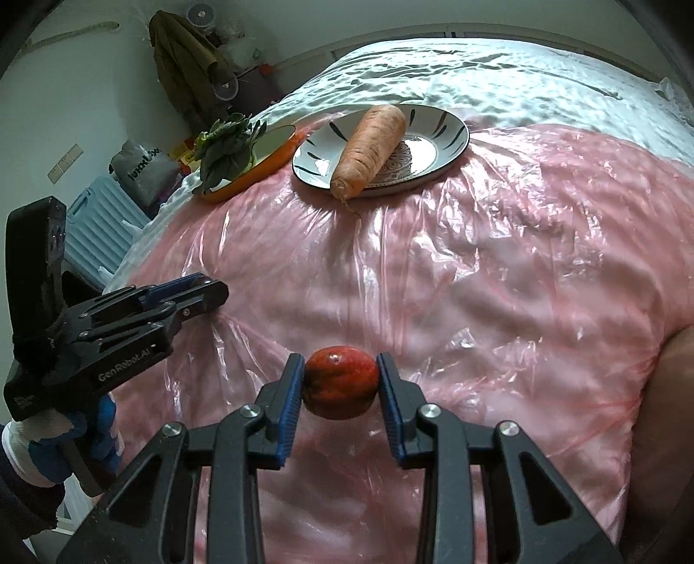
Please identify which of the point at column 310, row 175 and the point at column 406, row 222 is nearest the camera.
point at column 406, row 222
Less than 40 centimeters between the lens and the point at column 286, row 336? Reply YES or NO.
YES
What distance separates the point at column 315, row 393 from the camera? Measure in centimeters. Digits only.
10
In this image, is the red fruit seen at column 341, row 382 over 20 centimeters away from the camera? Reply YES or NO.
NO
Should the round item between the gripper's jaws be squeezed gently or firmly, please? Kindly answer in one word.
Gently
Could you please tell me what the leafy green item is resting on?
An orange-rimmed dish
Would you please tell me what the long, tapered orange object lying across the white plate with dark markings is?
It is a carrot.
